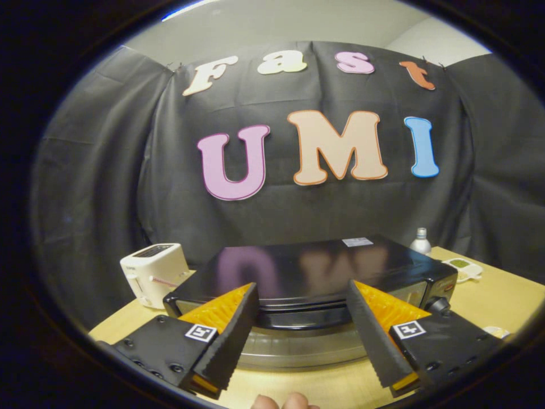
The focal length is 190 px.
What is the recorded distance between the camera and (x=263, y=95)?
0.64 metres

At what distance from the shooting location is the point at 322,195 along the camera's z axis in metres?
0.62

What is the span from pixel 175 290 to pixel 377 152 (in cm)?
73.2

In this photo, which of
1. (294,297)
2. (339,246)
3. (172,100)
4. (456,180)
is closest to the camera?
(294,297)

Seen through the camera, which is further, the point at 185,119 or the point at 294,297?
the point at 185,119

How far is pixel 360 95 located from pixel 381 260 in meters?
0.76

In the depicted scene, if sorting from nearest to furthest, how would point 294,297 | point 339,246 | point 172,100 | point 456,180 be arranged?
point 294,297
point 339,246
point 456,180
point 172,100

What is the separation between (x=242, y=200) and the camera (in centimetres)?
66.1

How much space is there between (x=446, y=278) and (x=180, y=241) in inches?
33.33

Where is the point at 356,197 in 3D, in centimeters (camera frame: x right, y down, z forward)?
(29.4, -3.1, 61.0)

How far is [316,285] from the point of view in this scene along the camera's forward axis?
0.17m

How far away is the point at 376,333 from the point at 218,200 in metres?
0.68

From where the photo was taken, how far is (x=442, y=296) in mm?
123

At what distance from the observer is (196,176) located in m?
0.69

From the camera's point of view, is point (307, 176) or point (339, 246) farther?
point (307, 176)

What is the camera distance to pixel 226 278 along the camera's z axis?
0.21 meters

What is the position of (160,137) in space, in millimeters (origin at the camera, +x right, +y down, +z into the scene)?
(-559, -368, 720)

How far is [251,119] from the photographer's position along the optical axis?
647mm

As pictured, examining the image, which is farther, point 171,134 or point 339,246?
point 171,134

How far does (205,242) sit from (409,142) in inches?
37.68

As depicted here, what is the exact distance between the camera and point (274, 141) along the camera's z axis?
0.64 m

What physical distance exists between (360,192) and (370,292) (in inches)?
22.45

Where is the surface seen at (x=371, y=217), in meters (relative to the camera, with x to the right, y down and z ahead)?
(0.360, 0.052, 0.610)
